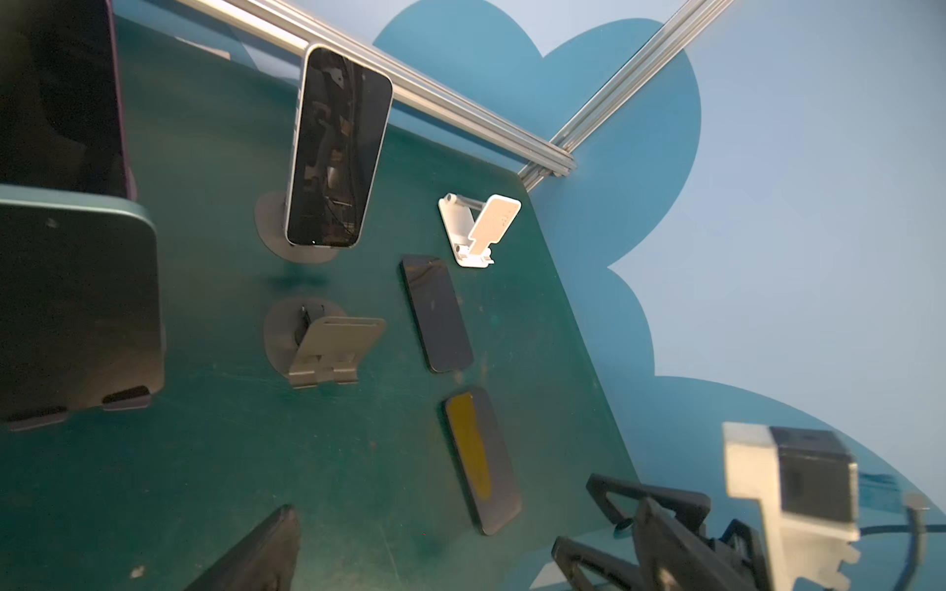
estimated width of the grey stand at (317,343): 0.09 metres
the grey stand at (317,343) ↔ the white stand at (471,235) distance: 0.27 metres
depth of the white stand at (471,235): 0.46 metres
